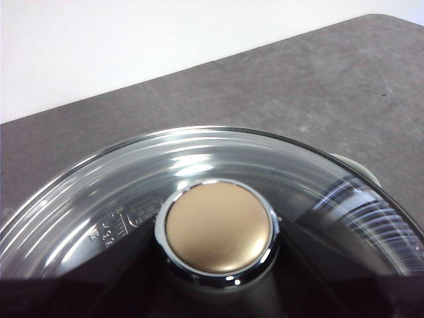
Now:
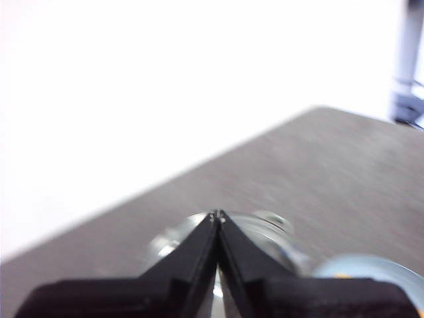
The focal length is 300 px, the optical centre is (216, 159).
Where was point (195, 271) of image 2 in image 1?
on the gripper
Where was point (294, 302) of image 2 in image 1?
on the gripper
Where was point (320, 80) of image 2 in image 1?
out of view
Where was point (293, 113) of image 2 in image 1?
[339, 17]
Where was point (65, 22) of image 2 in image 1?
out of view
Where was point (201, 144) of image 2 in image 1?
[205, 36]
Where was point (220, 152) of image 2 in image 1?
[231, 54]
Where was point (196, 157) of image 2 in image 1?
[194, 55]
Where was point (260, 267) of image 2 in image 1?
on the gripper
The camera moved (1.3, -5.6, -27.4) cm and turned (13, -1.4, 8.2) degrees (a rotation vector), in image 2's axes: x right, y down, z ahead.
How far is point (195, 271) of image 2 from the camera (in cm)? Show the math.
Match in image 1: it moves with the camera, so can't triangulate
Depth ≈ 8.2 cm
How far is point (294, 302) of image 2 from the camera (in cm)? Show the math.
Match in image 1: it moves with the camera, so can't triangulate
Depth ≈ 5.2 cm
